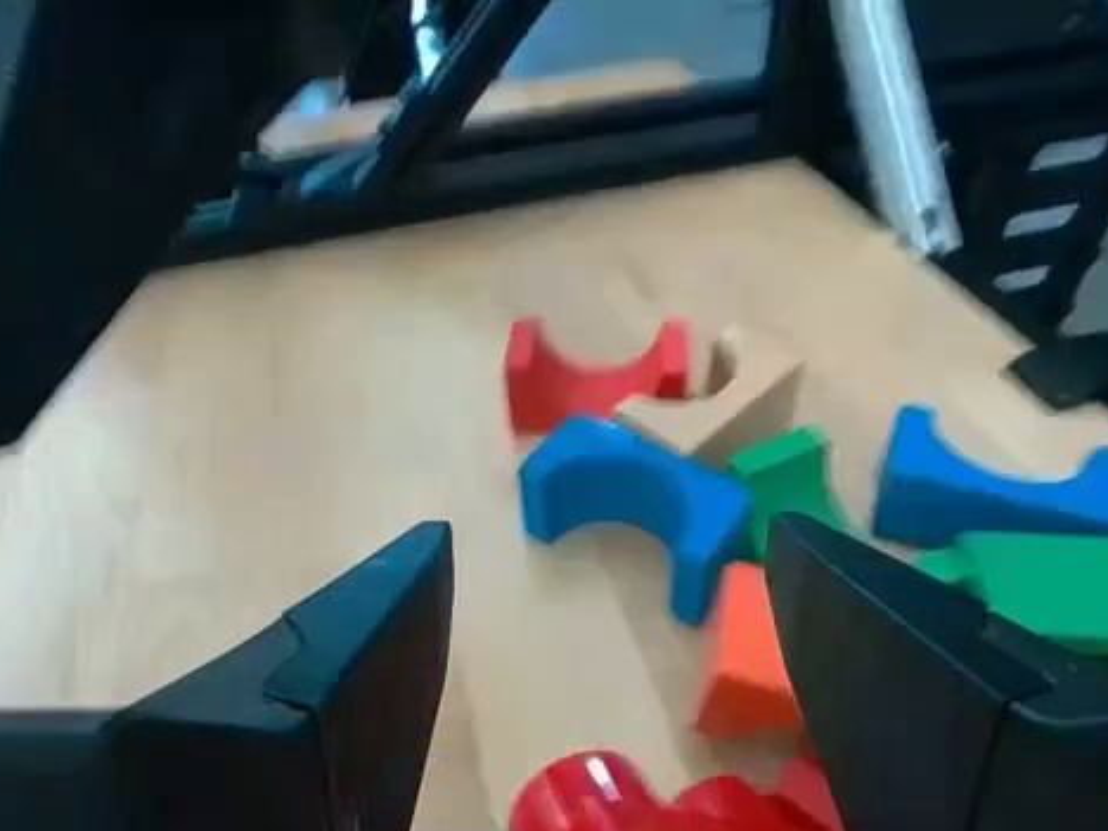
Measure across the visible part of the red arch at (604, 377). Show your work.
Real span ≈ 5.8 cm
Opposite edges: (505, 377), (687, 377)
Apparent span = 687 - 505 = 182 px
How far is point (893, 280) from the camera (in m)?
0.33
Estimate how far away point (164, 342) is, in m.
0.32
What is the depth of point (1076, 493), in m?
0.20
